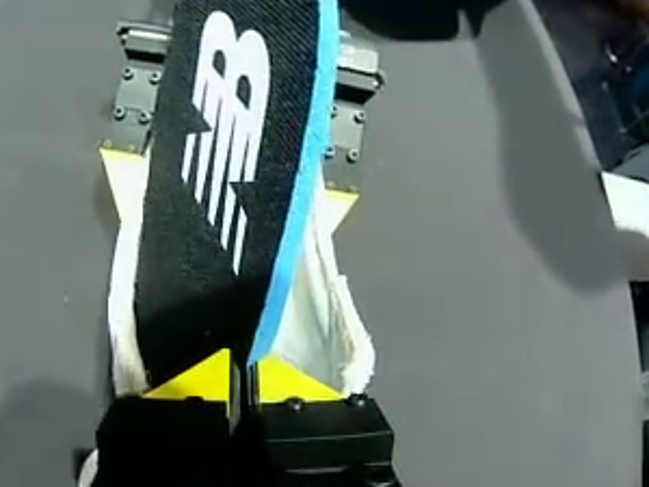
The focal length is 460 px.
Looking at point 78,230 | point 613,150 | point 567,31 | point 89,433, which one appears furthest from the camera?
point 567,31

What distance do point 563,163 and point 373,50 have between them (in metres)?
0.255

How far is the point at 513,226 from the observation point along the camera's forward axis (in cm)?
32.2

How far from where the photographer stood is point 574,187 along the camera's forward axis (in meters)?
0.365

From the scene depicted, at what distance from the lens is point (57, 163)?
22.7cm

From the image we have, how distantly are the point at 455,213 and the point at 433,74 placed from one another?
125mm

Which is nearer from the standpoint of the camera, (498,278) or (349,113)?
(349,113)

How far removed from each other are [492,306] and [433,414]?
3.29 inches

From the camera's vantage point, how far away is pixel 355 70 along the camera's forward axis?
0.206 m

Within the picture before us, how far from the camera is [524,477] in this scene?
0.255 m

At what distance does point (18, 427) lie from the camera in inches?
6.90

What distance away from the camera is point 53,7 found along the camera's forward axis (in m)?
0.258

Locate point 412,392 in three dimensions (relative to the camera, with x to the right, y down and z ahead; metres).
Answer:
(0.052, 0.086, 0.252)

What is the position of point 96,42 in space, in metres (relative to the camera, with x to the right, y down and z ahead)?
(-0.153, -0.135, 0.261)

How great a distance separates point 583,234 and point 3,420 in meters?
0.424

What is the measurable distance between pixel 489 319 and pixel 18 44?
0.369 meters

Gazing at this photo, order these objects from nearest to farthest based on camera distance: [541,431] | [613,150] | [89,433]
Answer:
[89,433]
[541,431]
[613,150]

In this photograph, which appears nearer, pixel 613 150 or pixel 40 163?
pixel 40 163

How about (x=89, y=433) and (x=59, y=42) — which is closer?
(x=89, y=433)

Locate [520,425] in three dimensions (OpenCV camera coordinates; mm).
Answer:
(131, 122, 268)

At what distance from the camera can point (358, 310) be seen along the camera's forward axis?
10.20 inches

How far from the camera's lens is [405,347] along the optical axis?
10.27 inches

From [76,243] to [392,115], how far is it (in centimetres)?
22.8
